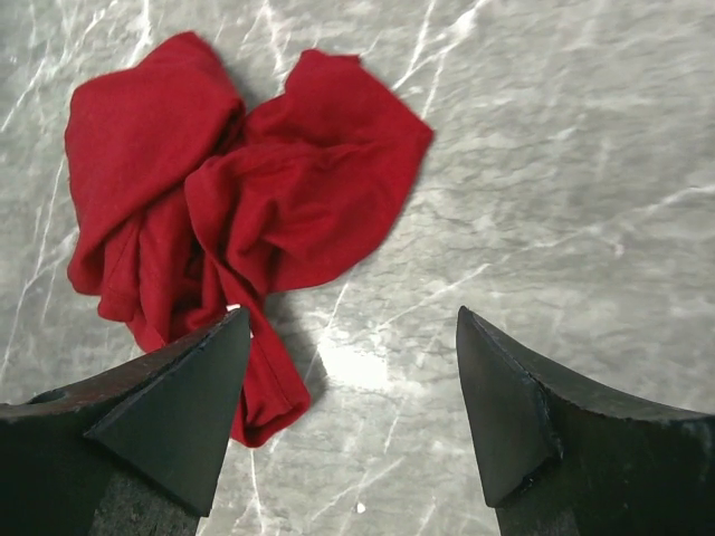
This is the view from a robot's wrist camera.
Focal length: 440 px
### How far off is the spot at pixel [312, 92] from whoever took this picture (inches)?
about 11.6 inches

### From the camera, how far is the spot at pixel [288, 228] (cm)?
about 28.4 centimeters

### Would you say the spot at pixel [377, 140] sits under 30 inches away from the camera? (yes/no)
yes

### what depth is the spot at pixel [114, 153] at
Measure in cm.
about 30.2 centimeters

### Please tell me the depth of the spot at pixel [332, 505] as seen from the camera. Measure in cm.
about 33.8 centimeters

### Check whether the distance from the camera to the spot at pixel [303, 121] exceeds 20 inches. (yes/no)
no

